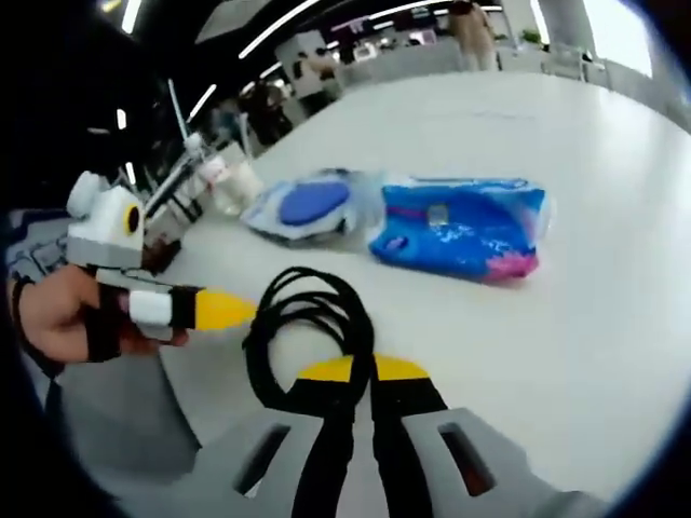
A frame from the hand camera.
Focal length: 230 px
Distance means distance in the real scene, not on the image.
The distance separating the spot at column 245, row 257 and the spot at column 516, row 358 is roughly 30.0cm.
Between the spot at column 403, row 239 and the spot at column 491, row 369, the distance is 11.7cm.
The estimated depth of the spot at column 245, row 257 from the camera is 27.4cm.
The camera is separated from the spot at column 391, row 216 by 19.4cm.
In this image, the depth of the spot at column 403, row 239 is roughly 18.0cm.
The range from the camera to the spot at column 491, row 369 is 9.9cm.
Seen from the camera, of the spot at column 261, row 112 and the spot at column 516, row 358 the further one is the spot at column 261, row 112.
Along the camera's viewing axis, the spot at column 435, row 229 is 17.2cm out.
